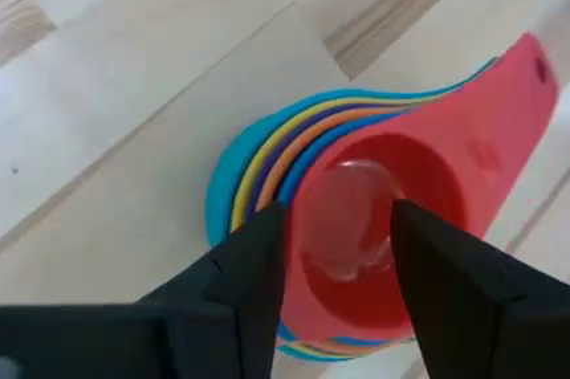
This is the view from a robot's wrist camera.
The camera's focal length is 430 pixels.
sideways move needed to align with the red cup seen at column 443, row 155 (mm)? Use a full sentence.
The lateral shift required before the jaws line up with the red cup seen at column 443, row 155 is 33 millimetres right.
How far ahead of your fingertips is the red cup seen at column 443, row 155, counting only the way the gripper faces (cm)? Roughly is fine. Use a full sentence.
The red cup seen at column 443, row 155 lies ahead of the gripper tips, along the gripper axis, by 2 centimetres.
